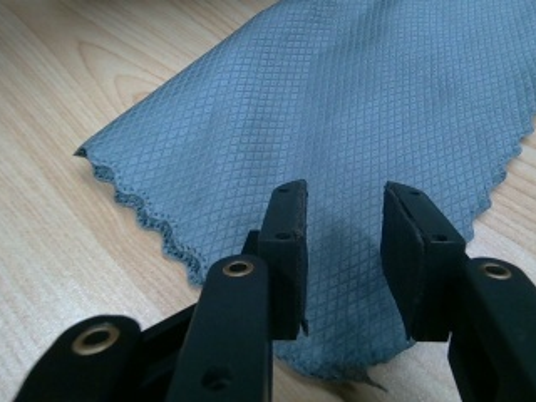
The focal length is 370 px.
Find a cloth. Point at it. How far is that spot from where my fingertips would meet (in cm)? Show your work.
Where the fingertips would meet: pixel (344, 222), depth ≈ 11.2 cm
Cloth: pixel (354, 94), depth ≈ 14.6 cm
Forward = object depth − fingertip depth = 14.6 − 11.2 = 3.4 cm
Right of the fingertips ≈ 0.6 cm
Down from the fingertips ≈ -4.9 cm
Total distance = √(forward² + right² + down²) = √(3.4² + 0.6² + (-4.9)²) = 6.0 cm
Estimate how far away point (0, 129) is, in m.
0.138
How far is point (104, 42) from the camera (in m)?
0.164
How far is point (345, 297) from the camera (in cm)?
9.4
